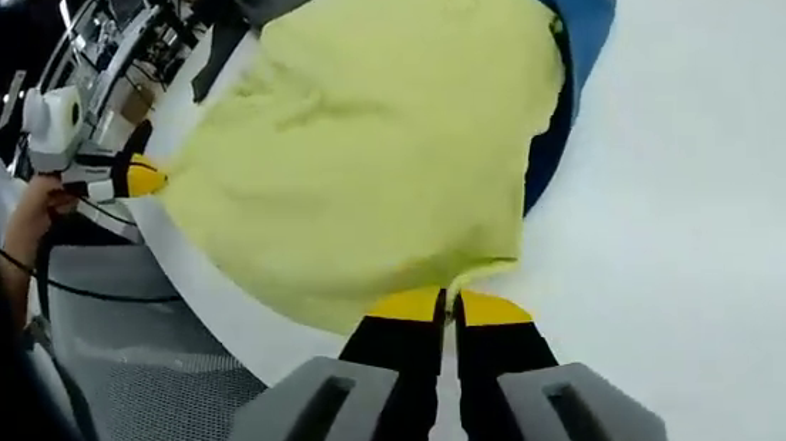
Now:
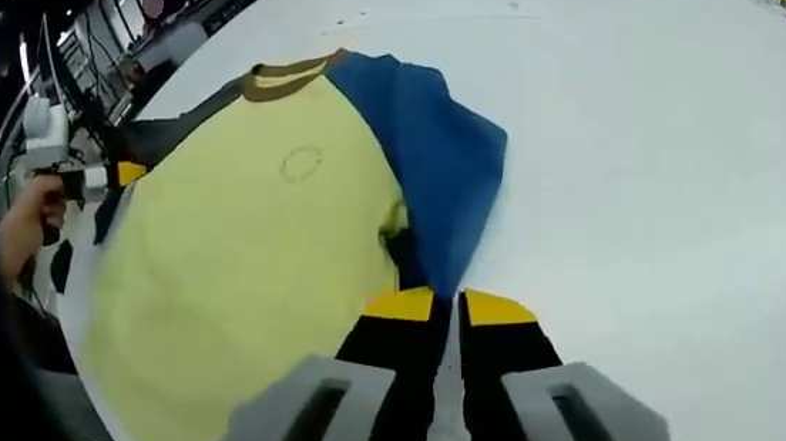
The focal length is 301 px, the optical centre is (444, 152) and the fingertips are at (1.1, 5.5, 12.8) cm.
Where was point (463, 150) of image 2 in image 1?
[594, 8]
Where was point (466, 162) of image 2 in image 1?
[597, 20]
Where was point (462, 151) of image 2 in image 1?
[593, 9]
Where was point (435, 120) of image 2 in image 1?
out of view
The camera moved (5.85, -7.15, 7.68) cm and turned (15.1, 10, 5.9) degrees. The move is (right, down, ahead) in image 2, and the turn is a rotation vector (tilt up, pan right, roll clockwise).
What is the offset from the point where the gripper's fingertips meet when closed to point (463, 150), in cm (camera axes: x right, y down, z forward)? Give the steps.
Match in image 1: (594, 8)
Lens distortion: too large to triangulate
Depth ≈ 16.1 cm
Right of the camera = (x - centre x) * depth / focal length = (463 - 444) * 16.1 / 301 = 1.0 cm
Down from the camera = (y - centre y) * depth / focal length = (150 - 152) * 16.1 / 301 = -0.1 cm
Offset = (right, down, depth) - fingertips = (1.0, -0.1, 16.1) - (1.1, 5.5, 12.8) = (-0.1, -5.6, 3.3) cm
Between the fingers? no
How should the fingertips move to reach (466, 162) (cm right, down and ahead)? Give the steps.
Match in image 1: (597, 20)
Lens distortion: too large to triangulate
Depth ≈ 15.6 cm
Right of the camera = (x - centre x) * depth / focal length = (466 - 444) * 15.6 / 301 = 1.1 cm
Down from the camera = (y - centre y) * depth / focal length = (162 - 152) * 15.6 / 301 = 0.5 cm
Offset = (right, down, depth) - fingertips = (1.1, 0.5, 15.6) - (1.1, 5.5, 12.8) = (0.0, -5.0, 2.8) cm
Between the fingers? no
